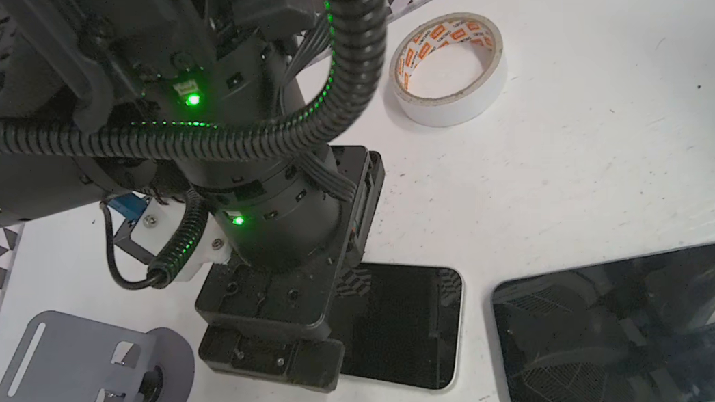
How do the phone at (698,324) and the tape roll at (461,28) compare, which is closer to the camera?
The closer one is the phone.

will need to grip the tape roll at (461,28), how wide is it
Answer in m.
0.085 m wide.

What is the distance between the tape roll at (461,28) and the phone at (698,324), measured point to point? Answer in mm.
Somewhere around 238 mm.

